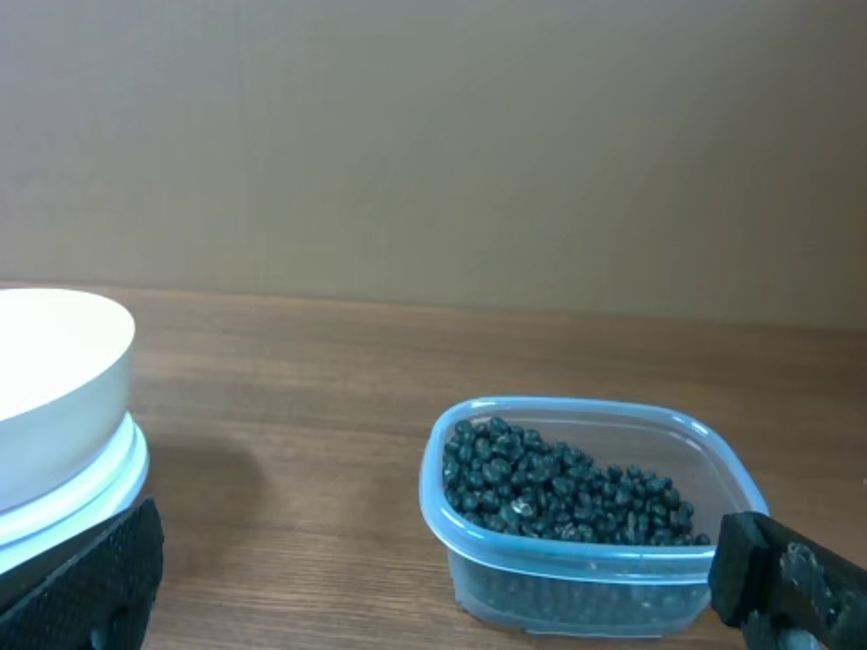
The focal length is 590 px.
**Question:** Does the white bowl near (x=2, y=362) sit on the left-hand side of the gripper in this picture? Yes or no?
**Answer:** Yes

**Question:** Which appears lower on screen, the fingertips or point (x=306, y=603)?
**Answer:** Point (x=306, y=603)

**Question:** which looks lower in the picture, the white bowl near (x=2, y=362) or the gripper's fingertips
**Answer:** The gripper's fingertips

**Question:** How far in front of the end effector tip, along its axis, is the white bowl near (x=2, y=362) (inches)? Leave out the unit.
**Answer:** 9.9

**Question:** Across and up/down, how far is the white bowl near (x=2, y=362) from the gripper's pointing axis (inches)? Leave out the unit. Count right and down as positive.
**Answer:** (-11.2, 4.1)

